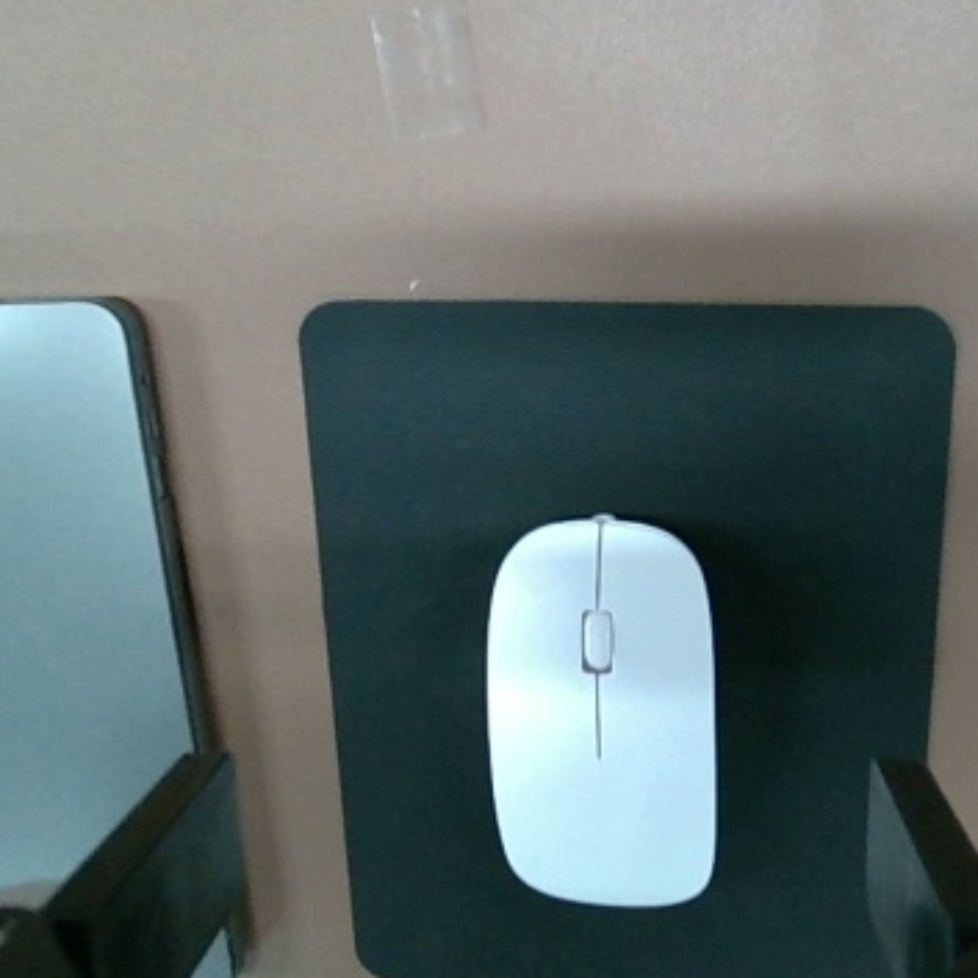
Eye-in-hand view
### How far is the mouse near (602, 713) laterally from where the fingertips are?
right: 0.5 cm

### Distance of the mouse near (602, 713) from the lens?
26.6 cm

